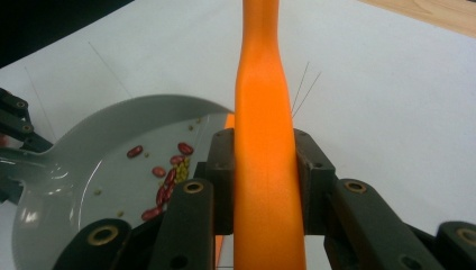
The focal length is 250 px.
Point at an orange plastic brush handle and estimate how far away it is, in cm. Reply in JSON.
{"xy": [268, 214], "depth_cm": 7.6}
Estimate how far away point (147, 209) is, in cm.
20.1
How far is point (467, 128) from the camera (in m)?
0.195
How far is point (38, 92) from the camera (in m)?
0.312
